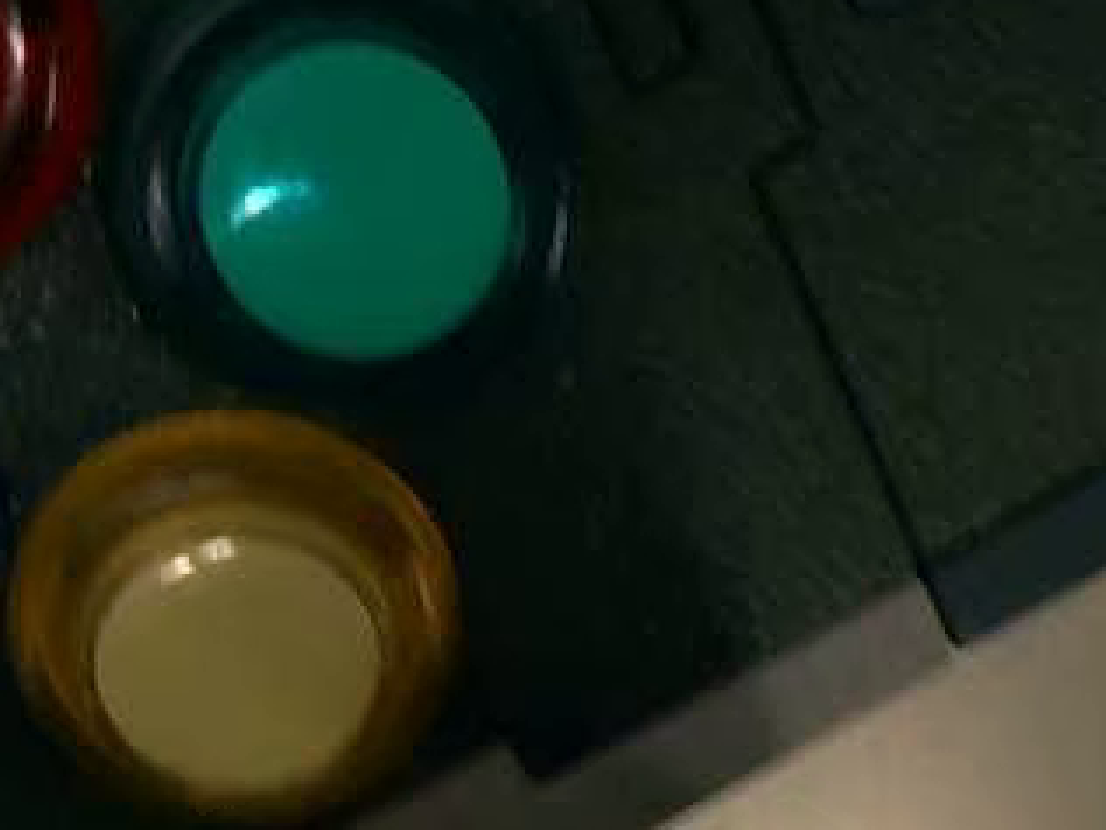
If the yellow button at pixel (239, 660) were knocked straight sideways toward the closer of the photo's left and right edges, which edge would it head for, left or right?
A: right
B: left
B: left
To tow the yellow button at pixel (239, 660) closer to the centre of the photo, which side of it should the rope be tied to, right or left?
A: right
B: left
A: right
